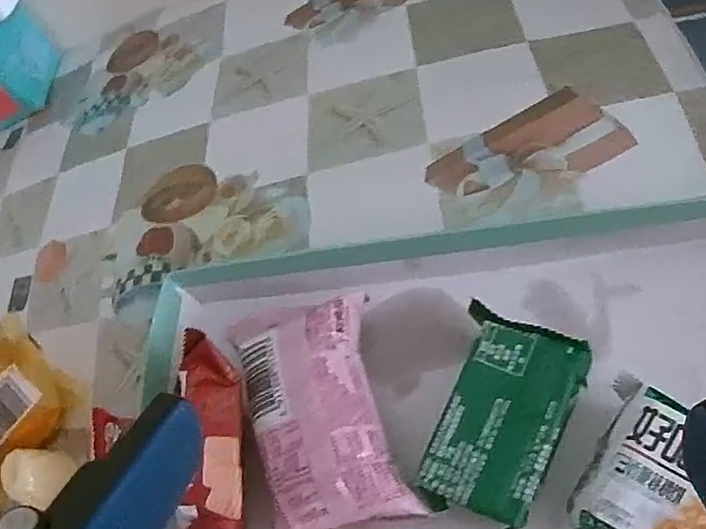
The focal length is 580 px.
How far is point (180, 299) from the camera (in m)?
0.257
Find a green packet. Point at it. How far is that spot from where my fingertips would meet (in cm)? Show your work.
Where the fingertips would meet: at (441, 388), depth: about 12.9 cm
Green packet: at (523, 374), depth: about 20.3 cm
Forward = object depth - fingertip depth = 20.3 - 12.9 = 7.4 cm
Right of the fingertips: about 3.0 cm
Down from the fingertips: about 1.6 cm
Total distance = sqrt(forward^2 + right^2 + down^2) = sqrt(7.4^2 + 3.0^2 + 1.6^2) = 8.1 cm
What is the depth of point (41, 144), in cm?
37.7
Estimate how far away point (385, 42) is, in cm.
34.4
